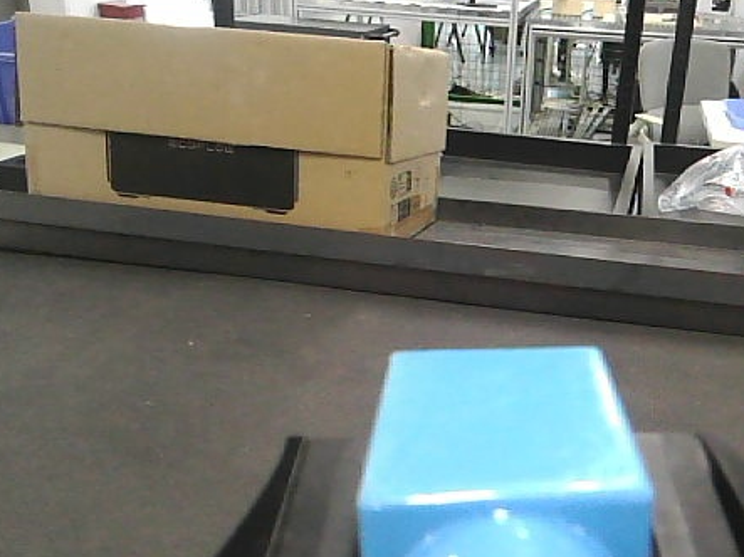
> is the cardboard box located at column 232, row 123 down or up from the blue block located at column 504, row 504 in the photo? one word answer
up
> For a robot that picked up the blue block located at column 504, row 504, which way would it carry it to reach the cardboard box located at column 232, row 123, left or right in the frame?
left
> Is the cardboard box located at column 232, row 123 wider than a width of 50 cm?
no
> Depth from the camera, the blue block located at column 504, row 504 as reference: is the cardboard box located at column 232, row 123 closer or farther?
farther
